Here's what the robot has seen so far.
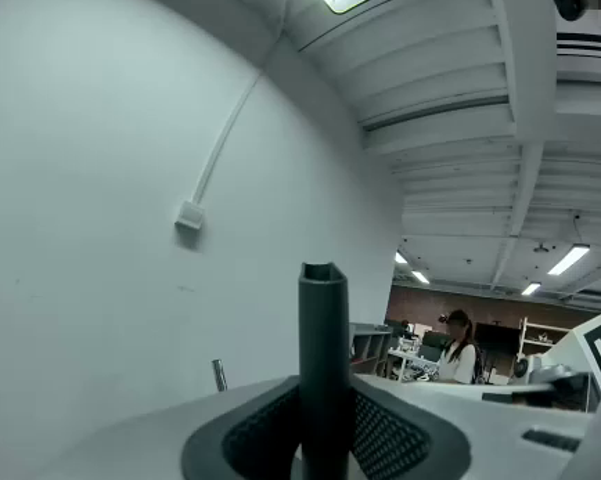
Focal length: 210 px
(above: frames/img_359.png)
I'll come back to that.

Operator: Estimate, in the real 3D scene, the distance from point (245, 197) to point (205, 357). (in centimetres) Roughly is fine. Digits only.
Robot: 72
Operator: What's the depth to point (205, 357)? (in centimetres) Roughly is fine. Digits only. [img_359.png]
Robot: 76
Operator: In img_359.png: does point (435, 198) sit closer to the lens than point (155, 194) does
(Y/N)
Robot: N
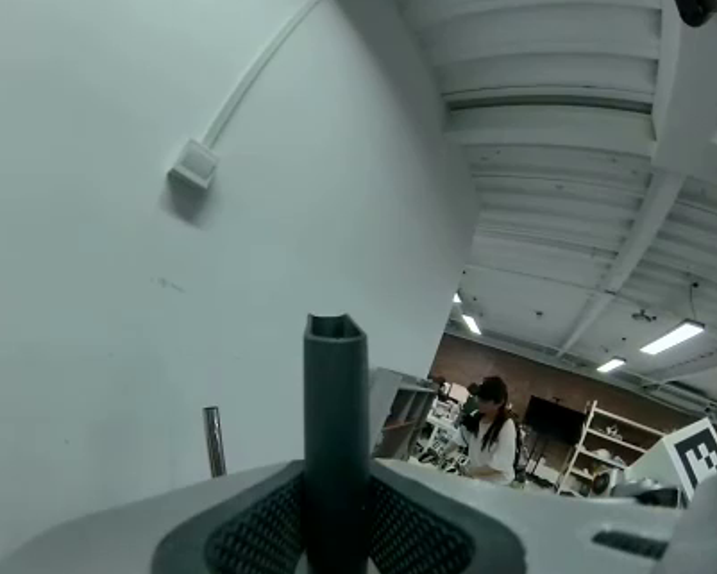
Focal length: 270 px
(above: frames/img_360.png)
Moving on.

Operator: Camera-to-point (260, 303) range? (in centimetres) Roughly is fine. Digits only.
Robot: 75
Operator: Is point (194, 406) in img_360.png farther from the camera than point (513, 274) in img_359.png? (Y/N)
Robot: N
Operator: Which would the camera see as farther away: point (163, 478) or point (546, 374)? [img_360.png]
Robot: point (546, 374)
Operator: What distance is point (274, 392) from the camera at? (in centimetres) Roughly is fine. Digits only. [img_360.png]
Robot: 84
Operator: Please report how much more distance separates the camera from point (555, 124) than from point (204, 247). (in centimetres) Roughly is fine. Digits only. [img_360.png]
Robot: 60
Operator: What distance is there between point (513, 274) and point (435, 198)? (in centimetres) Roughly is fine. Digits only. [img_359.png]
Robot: 344
